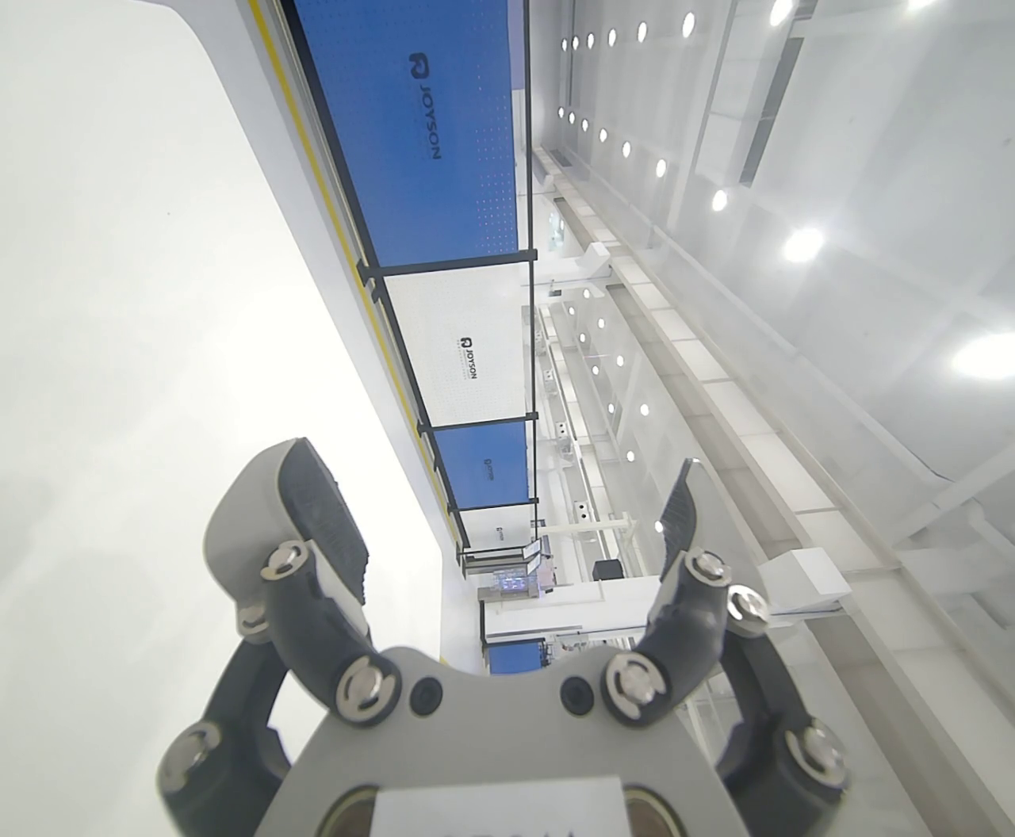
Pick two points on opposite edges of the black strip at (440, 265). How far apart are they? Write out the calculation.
True size: about 101.1 cm
Endpoints: (367, 274), (537, 254)
Apparent size = sqrt((537 - 367)^2 + (274 - 254)^2) = 171 px
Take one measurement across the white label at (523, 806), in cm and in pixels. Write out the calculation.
True size: about 3.5 cm
Endpoints: (375, 806), (624, 806)
Apparent size = 624 - 375 = 249 px
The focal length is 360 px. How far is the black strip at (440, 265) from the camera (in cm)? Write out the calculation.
Distance = focal length * true size / apparent size = 360 * 101.1 / 171 = 212.8 cm
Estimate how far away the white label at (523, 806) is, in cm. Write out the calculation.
Distance = focal length * true size / apparent size = 360 * 3.5 / 249 = 5.1 cm
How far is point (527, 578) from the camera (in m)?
3.727
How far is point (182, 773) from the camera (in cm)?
5.9
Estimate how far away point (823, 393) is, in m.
3.021
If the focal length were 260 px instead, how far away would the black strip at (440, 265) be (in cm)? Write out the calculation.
Distance = focal length * true size / apparent size = 260 * 101.1 / 171 = 153.7 cm
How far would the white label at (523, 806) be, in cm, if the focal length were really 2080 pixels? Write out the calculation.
Distance = focal length * true size / apparent size = 2080 * 3.5 / 249 = 29.2 cm
